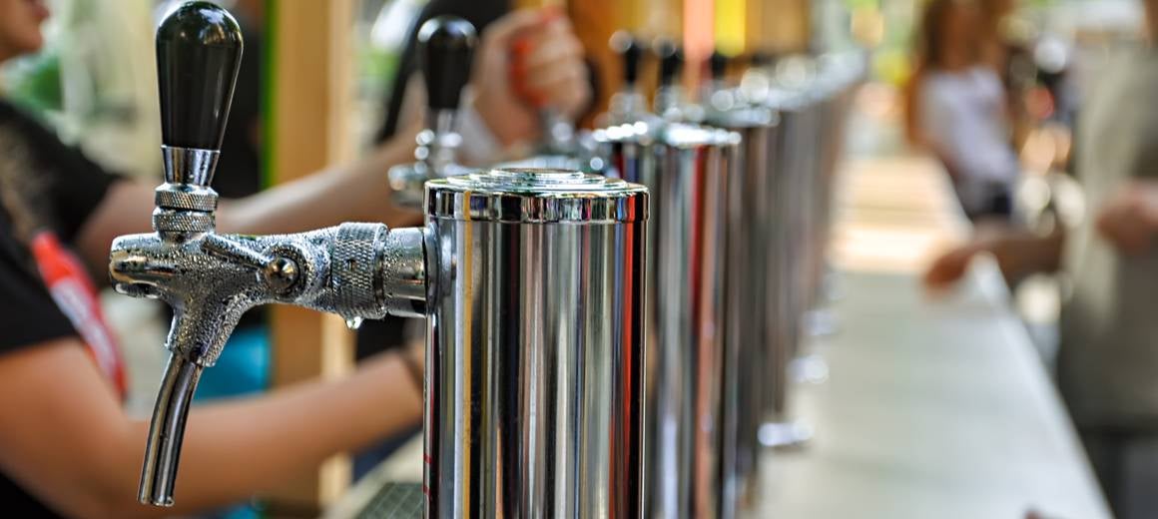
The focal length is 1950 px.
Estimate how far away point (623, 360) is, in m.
0.92
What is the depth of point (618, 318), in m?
0.92
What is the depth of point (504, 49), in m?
1.53
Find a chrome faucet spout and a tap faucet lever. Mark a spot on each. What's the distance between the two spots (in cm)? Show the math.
Chrome faucet spout: at (168, 431), depth ≈ 91.4 cm
Tap faucet lever: at (440, 105), depth ≈ 114.2 cm
Offset across the image ≈ 20.4 cm
Depth offset = 114.2 - 91.4 = 22.8 cm
Total distance = √(offset across the image² + depth offset²) = √(20.4² + 22.8²) = 30.6 cm
